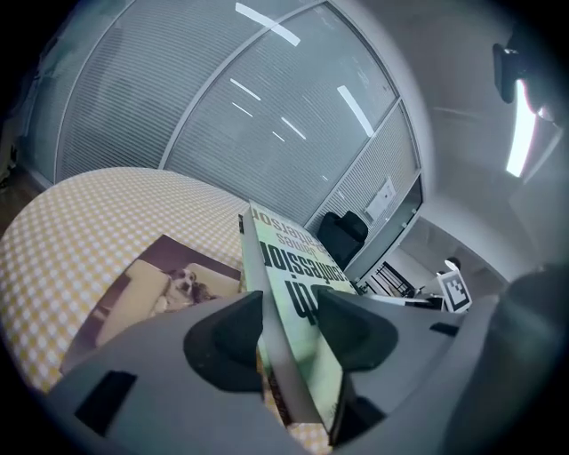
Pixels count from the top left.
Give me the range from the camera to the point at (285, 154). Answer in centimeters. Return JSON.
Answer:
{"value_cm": 78.9}
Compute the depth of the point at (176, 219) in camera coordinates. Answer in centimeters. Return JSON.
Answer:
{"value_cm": 28.1}
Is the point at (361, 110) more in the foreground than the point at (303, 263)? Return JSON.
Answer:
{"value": false}
